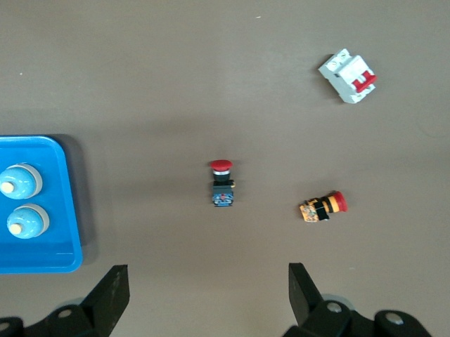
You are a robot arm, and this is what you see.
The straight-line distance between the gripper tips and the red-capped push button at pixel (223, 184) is 31 cm.
